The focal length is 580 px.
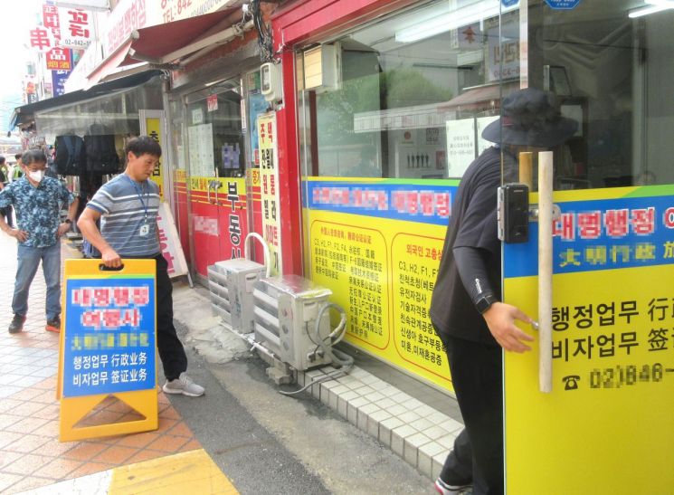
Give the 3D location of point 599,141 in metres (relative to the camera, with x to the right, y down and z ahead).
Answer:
(0.98, -0.40, 2.17)

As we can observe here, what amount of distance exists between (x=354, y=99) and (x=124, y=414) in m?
2.93

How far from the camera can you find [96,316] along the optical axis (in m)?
3.73

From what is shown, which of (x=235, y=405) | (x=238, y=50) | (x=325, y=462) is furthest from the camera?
(x=238, y=50)

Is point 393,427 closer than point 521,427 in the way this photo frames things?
No

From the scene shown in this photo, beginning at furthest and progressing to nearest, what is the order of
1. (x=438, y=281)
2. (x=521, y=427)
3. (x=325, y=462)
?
(x=325, y=462), (x=438, y=281), (x=521, y=427)

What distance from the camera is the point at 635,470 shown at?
7.13 feet

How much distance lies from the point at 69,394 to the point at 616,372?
318 cm

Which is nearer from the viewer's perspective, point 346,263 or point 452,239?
point 452,239

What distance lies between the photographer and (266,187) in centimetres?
545

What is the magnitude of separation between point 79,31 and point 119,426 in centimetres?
1185

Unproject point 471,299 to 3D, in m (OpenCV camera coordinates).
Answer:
(0.50, 0.19, 2.14)

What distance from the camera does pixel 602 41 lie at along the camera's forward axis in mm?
2516

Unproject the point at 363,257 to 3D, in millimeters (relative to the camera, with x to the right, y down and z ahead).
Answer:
(202, 77, 4461)

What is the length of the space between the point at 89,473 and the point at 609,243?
2995 mm

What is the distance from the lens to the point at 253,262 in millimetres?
5590

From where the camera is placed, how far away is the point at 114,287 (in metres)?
3.76

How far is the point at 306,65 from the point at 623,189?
3412 mm

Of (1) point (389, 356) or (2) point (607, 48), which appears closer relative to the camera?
(2) point (607, 48)

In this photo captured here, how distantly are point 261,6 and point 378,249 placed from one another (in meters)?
2.47

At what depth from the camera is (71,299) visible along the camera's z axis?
12.1 feet

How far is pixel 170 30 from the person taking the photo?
5723mm

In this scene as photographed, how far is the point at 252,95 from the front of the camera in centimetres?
606
